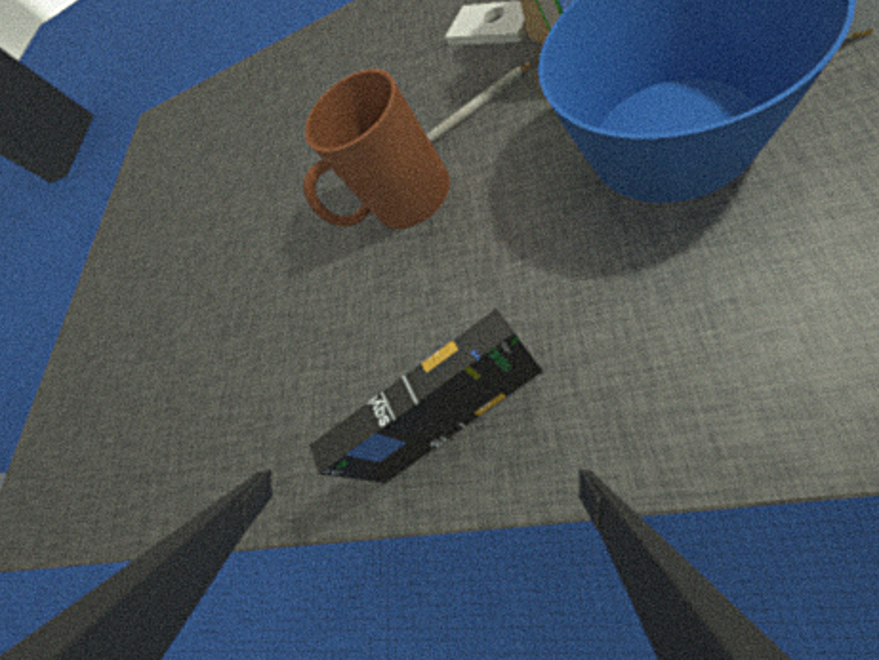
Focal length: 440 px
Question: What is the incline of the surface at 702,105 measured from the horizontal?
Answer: About 0°

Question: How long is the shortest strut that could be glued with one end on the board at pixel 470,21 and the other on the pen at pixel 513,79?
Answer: About 47 mm

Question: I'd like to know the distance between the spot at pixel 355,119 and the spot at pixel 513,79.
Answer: About 164 mm

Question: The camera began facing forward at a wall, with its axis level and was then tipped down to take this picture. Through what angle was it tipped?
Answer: About 57°

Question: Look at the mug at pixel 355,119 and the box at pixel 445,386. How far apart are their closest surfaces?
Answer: About 167 mm

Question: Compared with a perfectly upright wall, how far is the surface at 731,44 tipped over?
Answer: About 15°

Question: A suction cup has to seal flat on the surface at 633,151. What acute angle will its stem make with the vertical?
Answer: About 77°

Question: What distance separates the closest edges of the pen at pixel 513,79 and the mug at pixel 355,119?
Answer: About 8 mm

